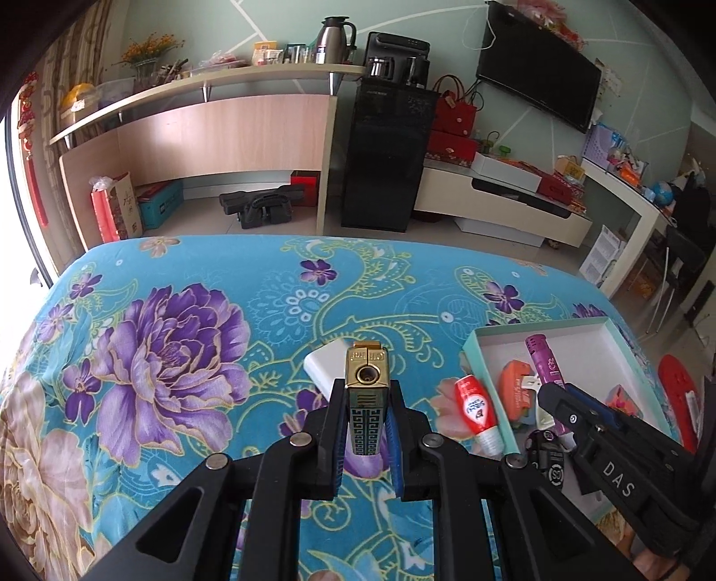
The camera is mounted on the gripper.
The gold patterned lighter measures 0.6in across.
Looking through the camera, the gold patterned lighter is about 4.4in away.
